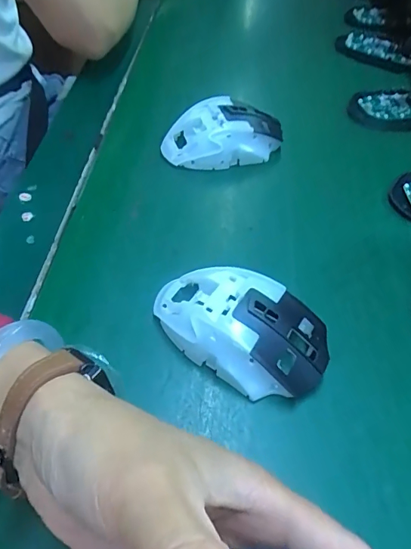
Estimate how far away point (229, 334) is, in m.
0.26
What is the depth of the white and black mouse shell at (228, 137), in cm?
39.8
